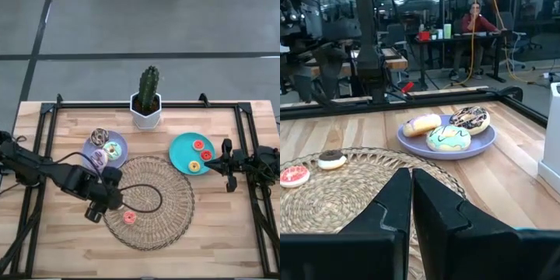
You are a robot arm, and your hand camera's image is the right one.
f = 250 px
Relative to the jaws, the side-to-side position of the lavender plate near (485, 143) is 17cm to the right.
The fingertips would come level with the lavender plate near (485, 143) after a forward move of 35cm.
